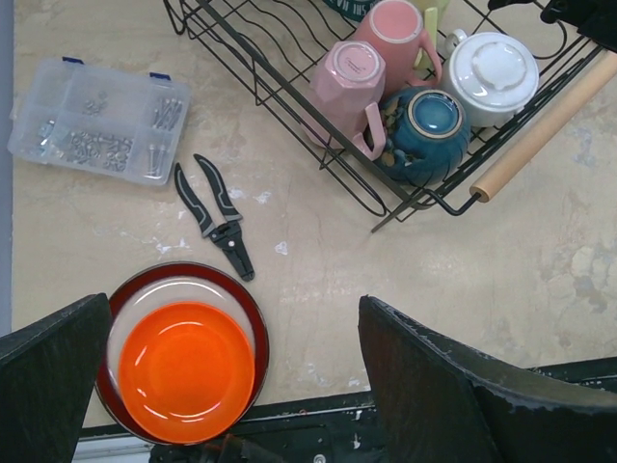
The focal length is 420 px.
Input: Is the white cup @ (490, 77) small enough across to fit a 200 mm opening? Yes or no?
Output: yes
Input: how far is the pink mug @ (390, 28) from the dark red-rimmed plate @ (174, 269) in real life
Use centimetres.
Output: approx. 36.0 cm
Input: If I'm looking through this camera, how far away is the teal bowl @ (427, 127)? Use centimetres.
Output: approx. 45.5 cm
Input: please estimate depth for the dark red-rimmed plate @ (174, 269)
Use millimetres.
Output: approx. 496 mm
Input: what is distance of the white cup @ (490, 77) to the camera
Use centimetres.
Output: approx. 48.3 cm
